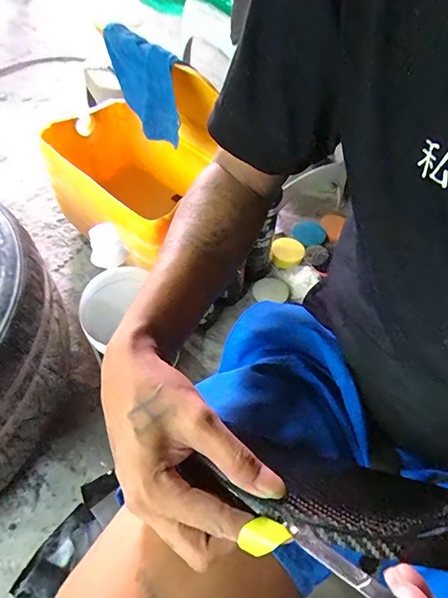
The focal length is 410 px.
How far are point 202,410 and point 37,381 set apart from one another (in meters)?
0.455

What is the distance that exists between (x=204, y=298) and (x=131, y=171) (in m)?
0.726

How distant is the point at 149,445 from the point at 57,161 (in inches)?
28.64

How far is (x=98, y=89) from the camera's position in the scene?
1090mm

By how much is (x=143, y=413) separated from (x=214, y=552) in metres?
0.089

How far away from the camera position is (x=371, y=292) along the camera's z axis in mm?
320

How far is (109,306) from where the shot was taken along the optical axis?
0.744 metres

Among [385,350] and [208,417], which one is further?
[385,350]

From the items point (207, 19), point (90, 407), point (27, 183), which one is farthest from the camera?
point (27, 183)

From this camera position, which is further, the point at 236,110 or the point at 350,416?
the point at 350,416

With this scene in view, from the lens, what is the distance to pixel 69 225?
1.003m

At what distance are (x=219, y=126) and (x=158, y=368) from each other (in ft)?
0.664

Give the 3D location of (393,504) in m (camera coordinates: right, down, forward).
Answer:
(0.130, 0.157, 0.313)

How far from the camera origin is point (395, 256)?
0.286 meters

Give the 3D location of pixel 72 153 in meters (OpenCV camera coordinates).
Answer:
(-0.320, -0.307, 0.864)

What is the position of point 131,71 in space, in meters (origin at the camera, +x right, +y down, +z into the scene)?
(-0.146, -0.360, 0.648)

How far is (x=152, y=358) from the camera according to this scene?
0.276 metres

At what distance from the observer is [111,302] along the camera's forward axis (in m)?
0.743

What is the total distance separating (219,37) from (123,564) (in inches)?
36.46

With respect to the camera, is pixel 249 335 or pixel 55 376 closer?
pixel 249 335

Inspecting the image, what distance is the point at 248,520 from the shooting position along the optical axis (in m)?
0.232

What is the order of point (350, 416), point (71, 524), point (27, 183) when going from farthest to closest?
1. point (27, 183)
2. point (71, 524)
3. point (350, 416)

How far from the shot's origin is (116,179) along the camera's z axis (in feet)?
3.153
